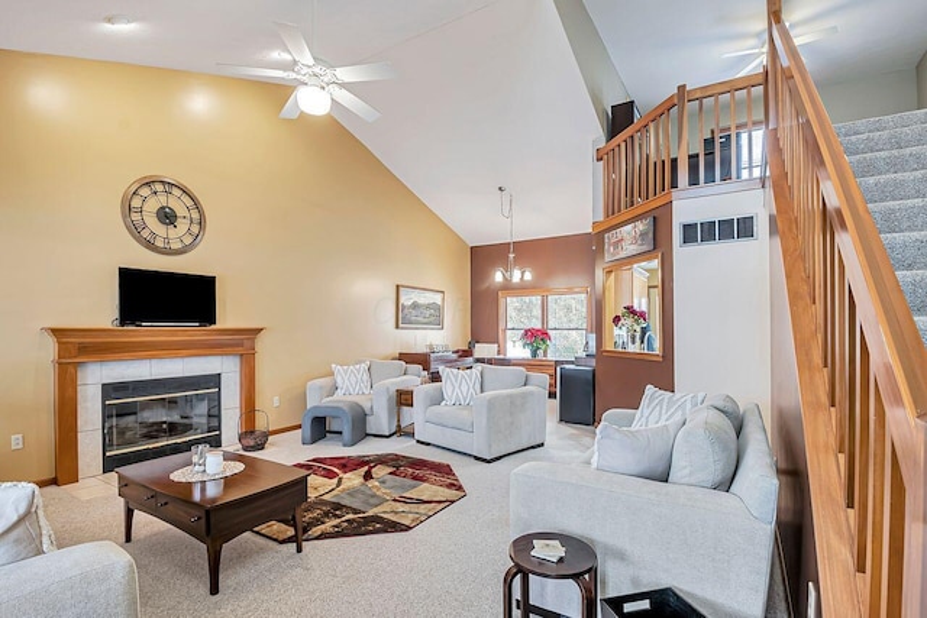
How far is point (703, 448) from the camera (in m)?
1.98
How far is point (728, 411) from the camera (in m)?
2.59
